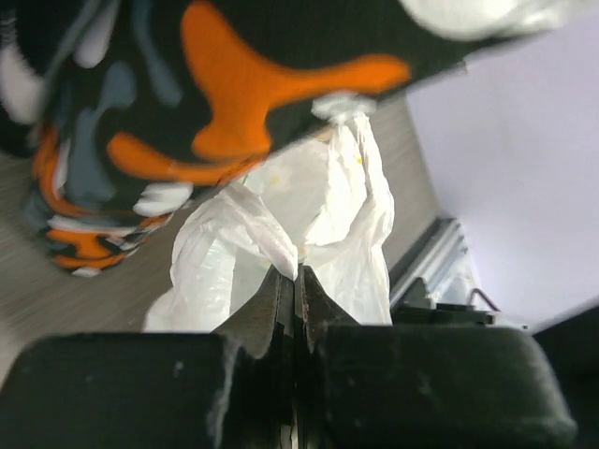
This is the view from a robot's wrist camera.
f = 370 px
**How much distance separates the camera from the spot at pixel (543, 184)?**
As far as I can tell, the spot at pixel (543, 184) is 65 centimetres from the camera.

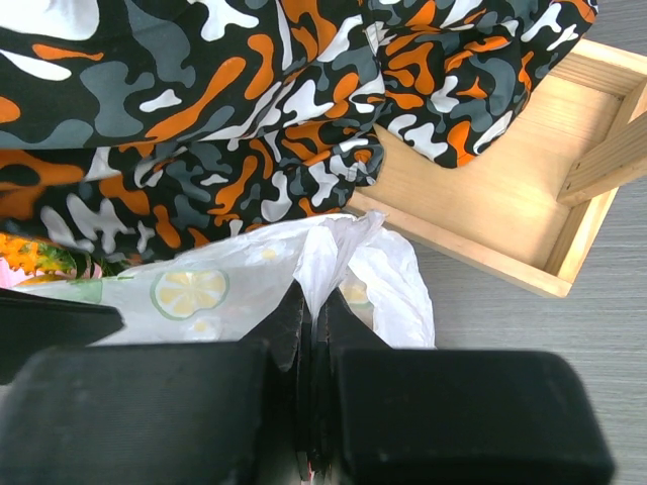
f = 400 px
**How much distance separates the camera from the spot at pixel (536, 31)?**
As far as I can tell, the spot at pixel (536, 31) is 37 centimetres from the camera.

